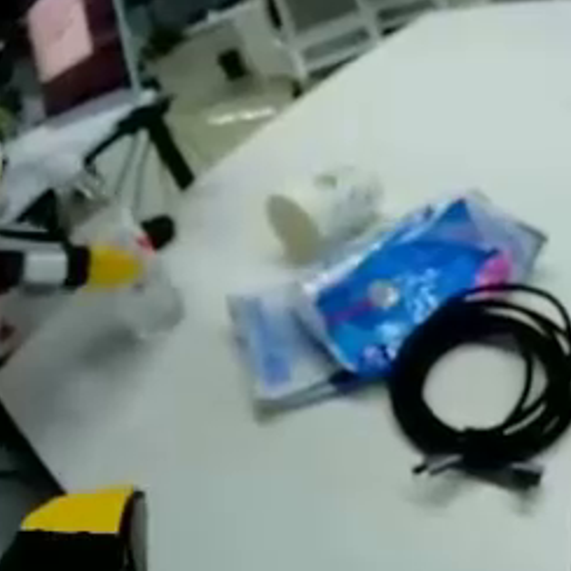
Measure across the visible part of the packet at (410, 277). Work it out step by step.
Real size ≈ 14.8 cm
Edges: (318, 341), (503, 214)
Apparent size = √((503 - 318)² + (341 - 214)²) = 224 px
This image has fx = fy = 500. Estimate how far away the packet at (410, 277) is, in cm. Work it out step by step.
Depth = focal length · real size / apparent size = 500 · 14.8 / 224 = 33.0 cm
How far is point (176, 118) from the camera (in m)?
4.132
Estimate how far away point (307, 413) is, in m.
0.296
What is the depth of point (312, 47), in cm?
234.9
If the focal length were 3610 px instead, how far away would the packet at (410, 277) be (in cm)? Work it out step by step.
Depth = focal length · real size / apparent size = 3610 · 14.8 / 224 = 238.5 cm
